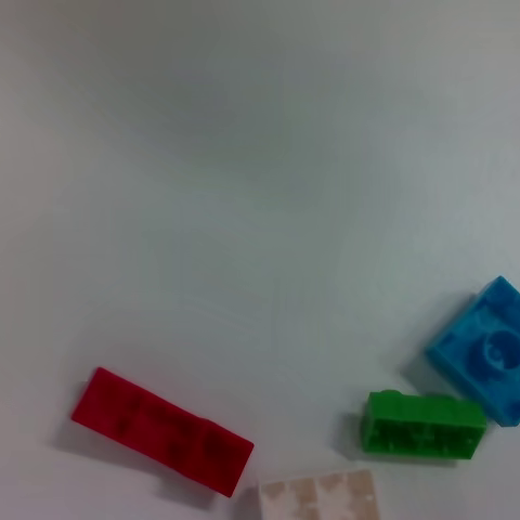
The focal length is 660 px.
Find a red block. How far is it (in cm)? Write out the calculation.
Location: (161, 432)
Edge pixels: (83, 391), (241, 470)
Size in pixels = √((241 - 83)² + (470 - 391)²) = 177 px
Physical size ≈ 4.9 cm
Distance from the camera = focal length × physical size / size in pixels = 660 × 4.9 / 177 = 18.3 cm
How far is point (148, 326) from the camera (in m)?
0.197
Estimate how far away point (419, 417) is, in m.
0.182
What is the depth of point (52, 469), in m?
0.183
